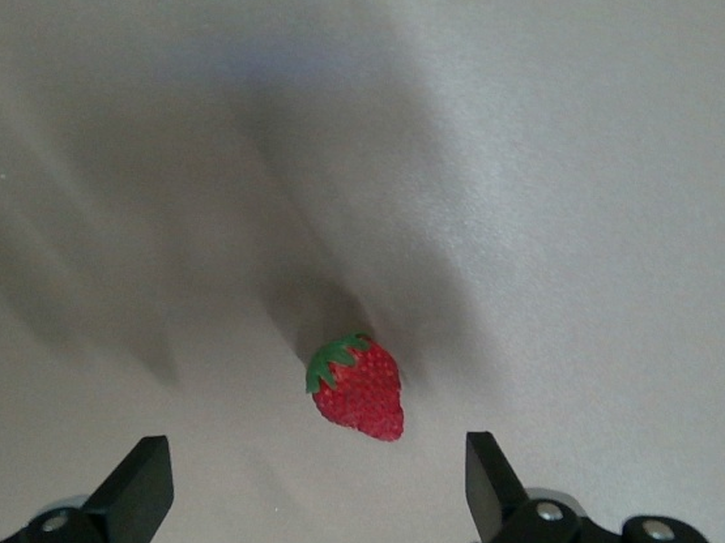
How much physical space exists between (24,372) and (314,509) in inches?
4.75

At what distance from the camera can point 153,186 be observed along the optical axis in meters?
0.167

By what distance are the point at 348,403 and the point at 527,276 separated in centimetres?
7.5

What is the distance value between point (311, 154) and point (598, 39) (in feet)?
0.312

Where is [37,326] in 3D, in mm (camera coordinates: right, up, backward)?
(-117, -20, -177)

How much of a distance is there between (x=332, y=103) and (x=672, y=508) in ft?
0.657

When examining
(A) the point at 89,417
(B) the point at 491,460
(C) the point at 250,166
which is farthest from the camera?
(A) the point at 89,417

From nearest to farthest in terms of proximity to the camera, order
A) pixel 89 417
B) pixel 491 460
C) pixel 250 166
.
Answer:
pixel 491 460
pixel 250 166
pixel 89 417

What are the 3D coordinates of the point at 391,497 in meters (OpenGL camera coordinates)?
(0.011, -0.089, -0.195)

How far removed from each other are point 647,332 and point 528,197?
66 mm

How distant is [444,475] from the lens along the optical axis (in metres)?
0.193

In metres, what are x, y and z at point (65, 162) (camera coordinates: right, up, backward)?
(-0.098, 0.036, -0.164)

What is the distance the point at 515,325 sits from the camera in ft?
0.585

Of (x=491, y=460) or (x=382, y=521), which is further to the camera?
(x=382, y=521)

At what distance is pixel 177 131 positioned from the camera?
0.534 ft

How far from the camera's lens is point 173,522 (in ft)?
0.645

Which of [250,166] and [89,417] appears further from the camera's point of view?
[89,417]

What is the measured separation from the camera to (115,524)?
112mm

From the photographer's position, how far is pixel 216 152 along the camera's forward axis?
6.46 inches

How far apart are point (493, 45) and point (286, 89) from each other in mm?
65

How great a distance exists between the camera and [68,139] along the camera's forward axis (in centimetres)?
16.3

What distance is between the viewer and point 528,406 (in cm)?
18.6

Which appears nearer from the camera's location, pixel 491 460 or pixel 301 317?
pixel 491 460
